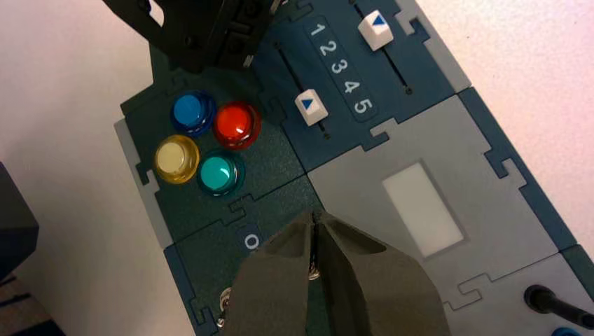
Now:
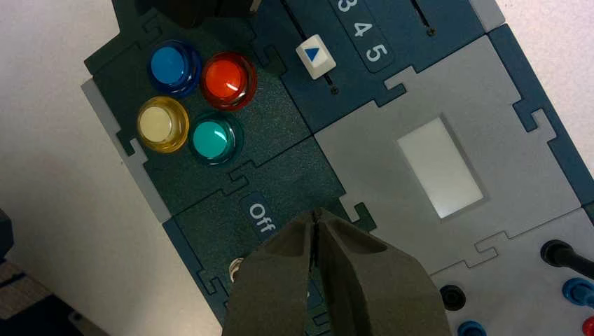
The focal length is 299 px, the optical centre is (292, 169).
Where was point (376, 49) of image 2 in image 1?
[363, 103]
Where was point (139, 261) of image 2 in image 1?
[136, 296]
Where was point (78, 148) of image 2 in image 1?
[99, 182]
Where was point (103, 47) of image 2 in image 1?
[137, 94]
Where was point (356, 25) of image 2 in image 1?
[346, 83]
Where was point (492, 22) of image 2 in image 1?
[461, 85]
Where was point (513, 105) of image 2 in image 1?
[485, 154]
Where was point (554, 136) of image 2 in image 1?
[524, 183]
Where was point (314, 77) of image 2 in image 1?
[308, 123]
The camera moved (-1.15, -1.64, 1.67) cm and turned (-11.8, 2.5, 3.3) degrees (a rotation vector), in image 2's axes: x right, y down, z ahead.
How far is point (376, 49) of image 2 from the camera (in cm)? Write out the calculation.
Match in image 1: (363, 103)
Lens distortion: small
Without the rotation = (363, 103) rotated by (11.8, -2.5, -3.3) degrees = (348, 31)
Shift in x = 348 - 376 = -28 px
Pixels from centre = 348 - 292 = 56 px
Depth = (focal length * move right - pixels from centre * move ahead) / shift = (299 * (-1.15) - 56 * 1.67) / (-28) = (-343.85 - 93.52) / (-28) = -437.37 / (-28) = 15.6 cm
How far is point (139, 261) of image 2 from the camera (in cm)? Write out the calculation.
Match in image 1: (136, 296)
Lens distortion: small
Without the rotation = (136, 296) rotated by (11.8, -2.5, -3.3) degrees = (136, 239)
Shift in y = 239 - 261 = -22 px
Pixels from centre = 239 - 169 = 70 px
Depth = (focal length * move down - pixels from centre * move ahead) / shift = (299 * (-1.64) - 70 * 1.67) / (-22) = (-490.36 - 116.9) / (-22) = -607.26 / (-22) = 27.6 cm
